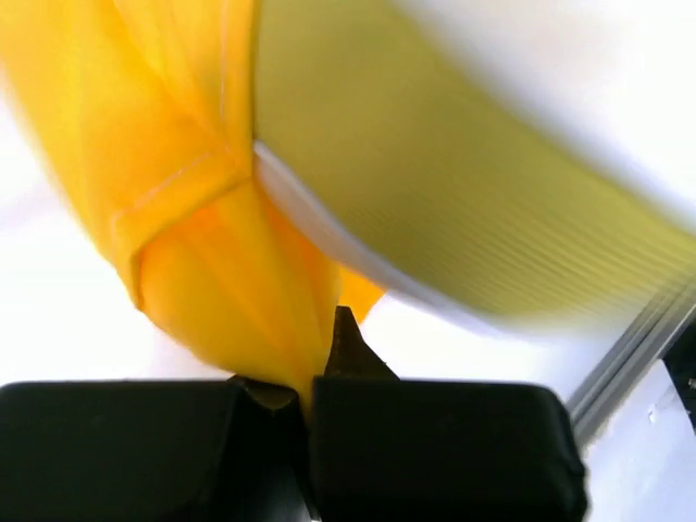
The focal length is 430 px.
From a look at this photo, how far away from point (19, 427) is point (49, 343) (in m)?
0.229

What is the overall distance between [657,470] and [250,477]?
0.510m

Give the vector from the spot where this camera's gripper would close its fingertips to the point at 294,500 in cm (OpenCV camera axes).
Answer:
(-0.3, 2.4, -7.7)

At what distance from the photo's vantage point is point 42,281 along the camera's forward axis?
216 mm

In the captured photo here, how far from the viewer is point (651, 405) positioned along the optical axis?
0.398m

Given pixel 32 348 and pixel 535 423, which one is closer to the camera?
pixel 535 423

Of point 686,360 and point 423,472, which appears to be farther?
point 686,360

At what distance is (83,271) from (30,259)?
24mm

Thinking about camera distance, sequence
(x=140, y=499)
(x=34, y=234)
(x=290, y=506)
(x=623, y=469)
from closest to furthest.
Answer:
(x=140, y=499)
(x=290, y=506)
(x=34, y=234)
(x=623, y=469)

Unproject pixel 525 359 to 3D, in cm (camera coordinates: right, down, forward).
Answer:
(14.8, 7.9, 34.5)

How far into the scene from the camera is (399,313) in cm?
29.9

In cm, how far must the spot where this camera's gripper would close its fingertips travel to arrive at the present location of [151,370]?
14.1

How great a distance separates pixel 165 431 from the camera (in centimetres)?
3.1

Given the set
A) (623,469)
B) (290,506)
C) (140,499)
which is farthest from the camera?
(623,469)

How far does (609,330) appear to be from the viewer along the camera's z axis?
0.384 meters

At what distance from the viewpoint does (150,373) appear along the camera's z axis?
23.7 cm

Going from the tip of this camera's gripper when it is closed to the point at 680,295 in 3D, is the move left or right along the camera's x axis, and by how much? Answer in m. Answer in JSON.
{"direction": "right", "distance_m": 0.349}

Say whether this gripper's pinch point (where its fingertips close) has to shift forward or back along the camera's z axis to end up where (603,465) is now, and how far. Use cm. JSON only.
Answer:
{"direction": "forward", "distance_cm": 22.4}

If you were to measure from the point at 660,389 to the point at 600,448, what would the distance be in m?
0.094

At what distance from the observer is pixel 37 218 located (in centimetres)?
21.1

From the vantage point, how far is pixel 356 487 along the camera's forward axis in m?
0.029

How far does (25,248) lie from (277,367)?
0.634ft

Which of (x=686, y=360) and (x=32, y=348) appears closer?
(x=32, y=348)

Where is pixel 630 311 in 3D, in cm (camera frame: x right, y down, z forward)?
(27.1, 4.6, 39.8)

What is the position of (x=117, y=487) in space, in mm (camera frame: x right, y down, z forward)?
(-15, 15, 29)

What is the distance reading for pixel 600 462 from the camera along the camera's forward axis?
372 millimetres
